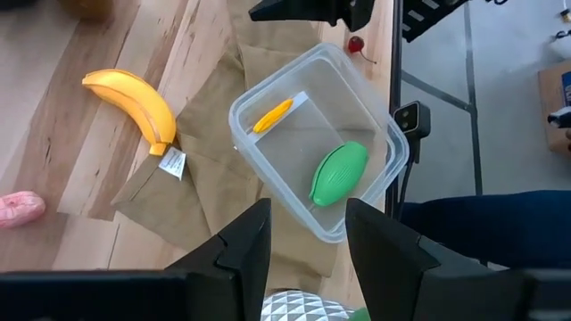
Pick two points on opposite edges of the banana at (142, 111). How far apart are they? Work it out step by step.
Real span ≈ 9.1 cm
Endpoints: (101, 69), (172, 141)
Span in pixels = √((172 − 101)² + (141 − 69)²) = 101 px
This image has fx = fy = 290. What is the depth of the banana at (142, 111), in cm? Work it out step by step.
Distance = focal length × real span / span in pixels = 290 × 9.1 / 101 = 26.1 cm
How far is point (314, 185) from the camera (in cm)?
33.1
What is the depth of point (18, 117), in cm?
24.9
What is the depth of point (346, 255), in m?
0.361
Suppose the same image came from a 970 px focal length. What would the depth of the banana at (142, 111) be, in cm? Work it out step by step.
Distance = focal length × real span / span in pixels = 970 × 9.1 / 101 = 87.4 cm
